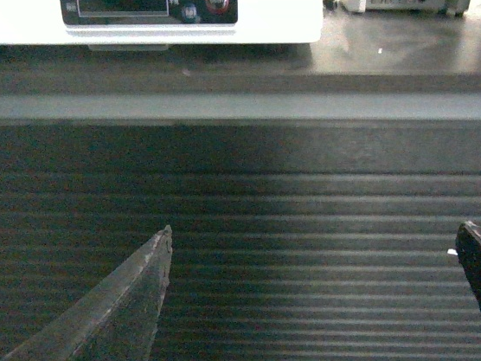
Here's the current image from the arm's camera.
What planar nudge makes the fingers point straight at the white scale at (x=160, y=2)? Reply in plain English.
10.4 centimeters left and 4.2 centimeters up in the gripper's own frame.

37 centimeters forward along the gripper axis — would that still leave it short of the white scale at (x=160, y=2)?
No.

